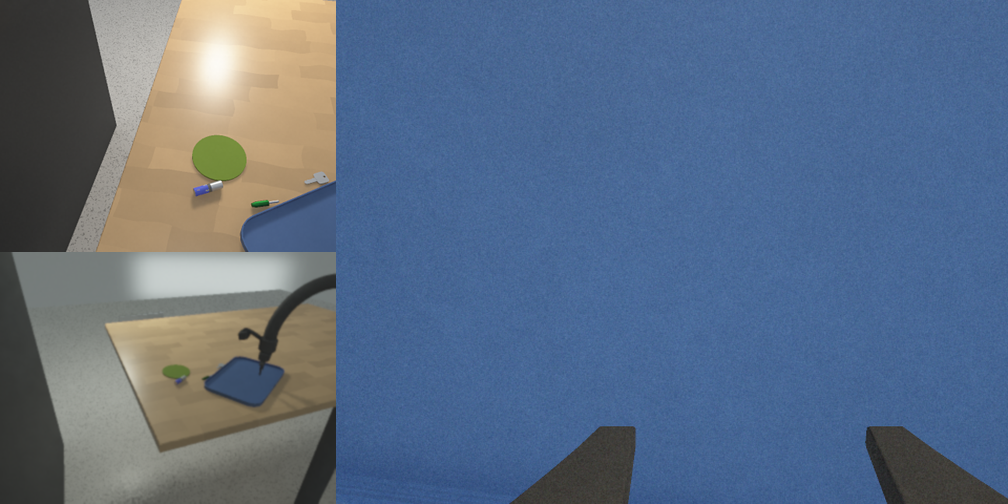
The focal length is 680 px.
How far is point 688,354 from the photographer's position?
15.7 cm

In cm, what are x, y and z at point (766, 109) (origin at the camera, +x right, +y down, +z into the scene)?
(2.0, -2.9, 14.0)

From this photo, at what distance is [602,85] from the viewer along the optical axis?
0.140 m

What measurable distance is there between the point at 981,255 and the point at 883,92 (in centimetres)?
4.2

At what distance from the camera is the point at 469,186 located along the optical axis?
14.8 cm

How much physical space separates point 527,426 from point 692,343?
0.045 meters

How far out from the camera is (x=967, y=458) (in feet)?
0.532

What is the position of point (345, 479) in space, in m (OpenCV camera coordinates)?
(-0.079, 0.055, 0.170)

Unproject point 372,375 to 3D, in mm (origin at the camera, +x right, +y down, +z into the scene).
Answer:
(-70, 29, 163)

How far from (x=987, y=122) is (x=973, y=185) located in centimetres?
1.3

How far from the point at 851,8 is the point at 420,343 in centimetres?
11.9

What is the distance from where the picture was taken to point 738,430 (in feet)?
0.534

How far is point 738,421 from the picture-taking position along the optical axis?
162mm

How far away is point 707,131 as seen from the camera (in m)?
0.142

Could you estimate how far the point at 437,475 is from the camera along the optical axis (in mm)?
170

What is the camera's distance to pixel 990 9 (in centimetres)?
13.2

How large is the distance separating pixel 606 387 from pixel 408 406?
4.8 centimetres
